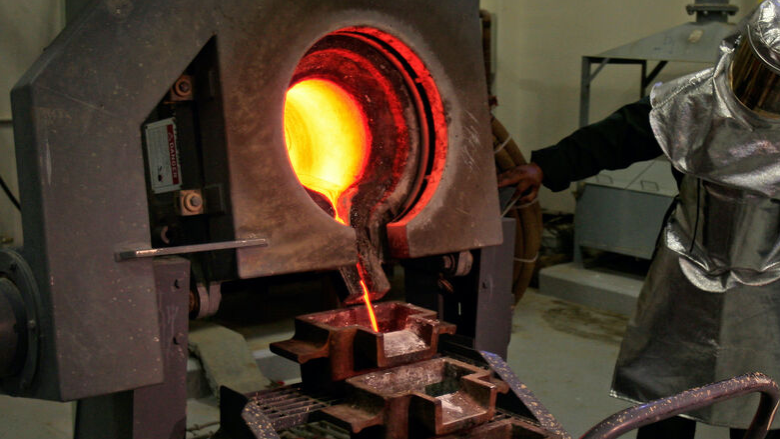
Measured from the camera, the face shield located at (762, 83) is 3.8 metres away.
